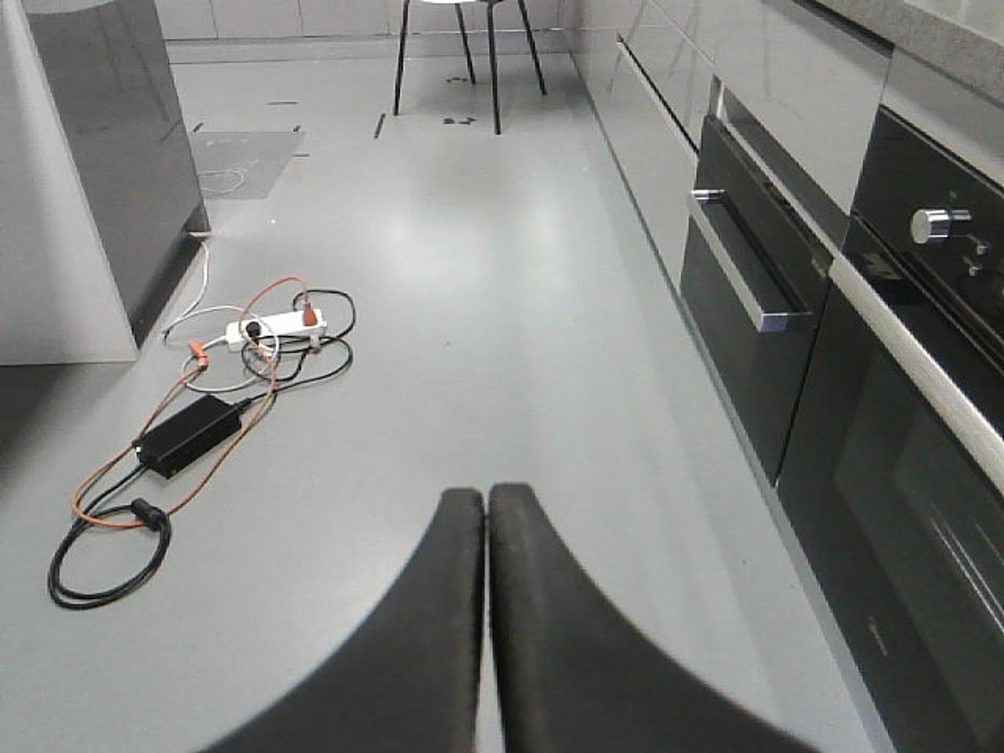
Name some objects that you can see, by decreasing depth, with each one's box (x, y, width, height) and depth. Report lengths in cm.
- white power strip: [226, 307, 100, 44], 176.9 cm
- black cable: [242, 289, 116, 105], 174.0 cm
- black power adapter: [133, 395, 116, 83], 139.6 cm
- black oven: [681, 116, 149, 366], 116.4 cm
- black oven: [778, 110, 226, 643], 86.0 cm

